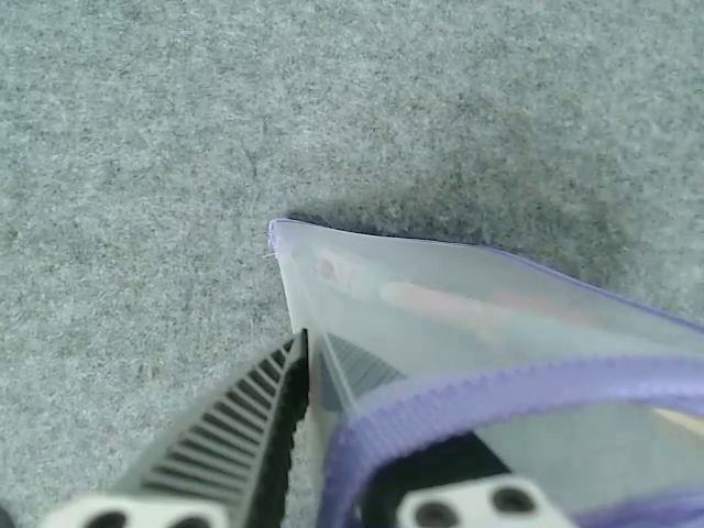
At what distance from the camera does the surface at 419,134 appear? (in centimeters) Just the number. 30.2
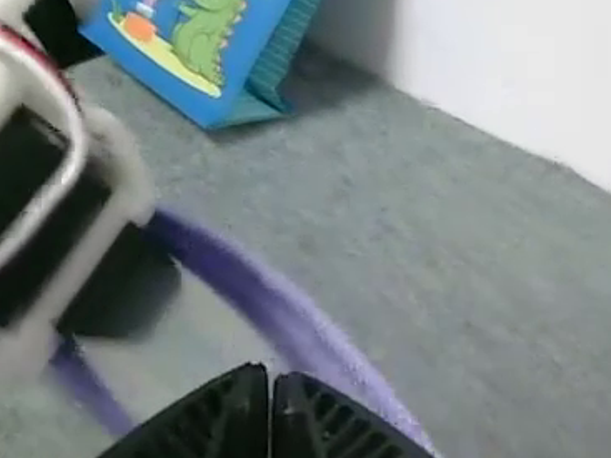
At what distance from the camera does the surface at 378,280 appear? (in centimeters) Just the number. 44.3
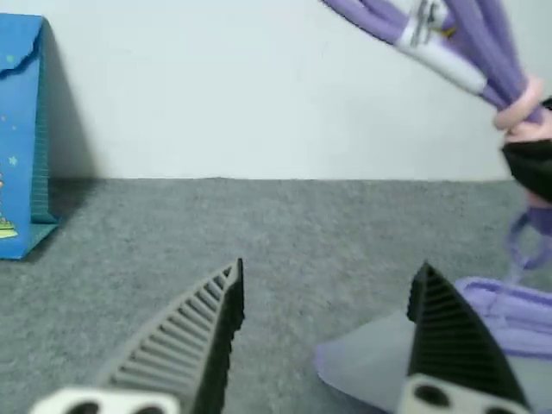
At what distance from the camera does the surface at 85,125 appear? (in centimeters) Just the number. 51.5
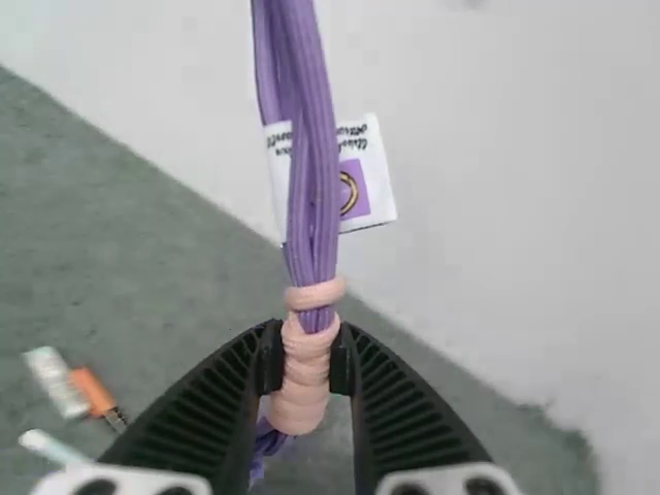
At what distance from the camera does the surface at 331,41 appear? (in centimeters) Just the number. 41.6
